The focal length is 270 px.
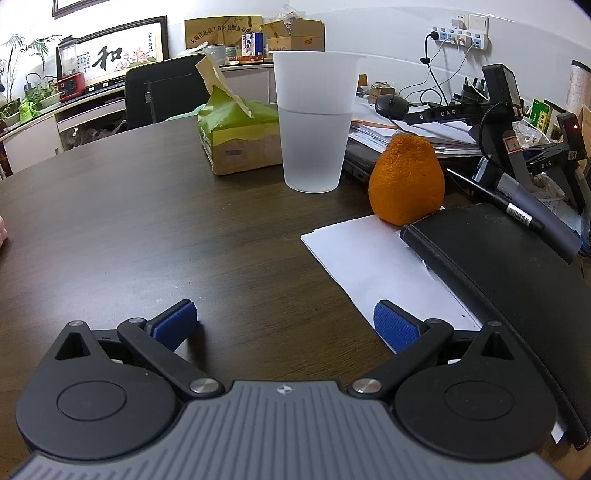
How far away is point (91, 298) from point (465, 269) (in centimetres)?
25.9

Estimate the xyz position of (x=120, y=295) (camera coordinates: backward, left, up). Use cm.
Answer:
(-16.3, 11.6, -3.6)

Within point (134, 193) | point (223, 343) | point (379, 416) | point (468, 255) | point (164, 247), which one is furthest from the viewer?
point (134, 193)

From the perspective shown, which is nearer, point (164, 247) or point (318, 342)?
point (318, 342)

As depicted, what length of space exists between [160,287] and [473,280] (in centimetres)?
20.6

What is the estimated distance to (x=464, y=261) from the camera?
159mm

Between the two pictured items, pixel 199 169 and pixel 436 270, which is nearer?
pixel 436 270

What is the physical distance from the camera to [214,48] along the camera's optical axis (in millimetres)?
1268

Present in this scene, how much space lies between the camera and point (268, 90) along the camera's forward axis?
4.755 ft

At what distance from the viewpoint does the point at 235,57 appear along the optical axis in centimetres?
138.8

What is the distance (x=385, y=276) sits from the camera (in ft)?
0.585

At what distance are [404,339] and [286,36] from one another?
72.34 inches

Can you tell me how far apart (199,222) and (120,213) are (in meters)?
0.095

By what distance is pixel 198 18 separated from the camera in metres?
1.401

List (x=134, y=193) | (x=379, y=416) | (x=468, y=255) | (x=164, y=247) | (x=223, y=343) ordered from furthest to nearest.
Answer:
(x=134, y=193)
(x=164, y=247)
(x=468, y=255)
(x=223, y=343)
(x=379, y=416)

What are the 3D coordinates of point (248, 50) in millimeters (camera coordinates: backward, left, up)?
(-1441, 257, 1235)

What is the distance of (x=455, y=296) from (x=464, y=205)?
0.495ft

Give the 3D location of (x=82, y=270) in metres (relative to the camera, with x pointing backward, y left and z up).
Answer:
(-0.179, 0.168, -0.023)

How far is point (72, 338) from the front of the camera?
0.217 ft

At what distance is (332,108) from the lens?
0.210 m

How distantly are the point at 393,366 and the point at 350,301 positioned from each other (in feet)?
0.334

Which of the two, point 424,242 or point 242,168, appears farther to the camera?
point 242,168

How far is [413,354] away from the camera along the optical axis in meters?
0.068
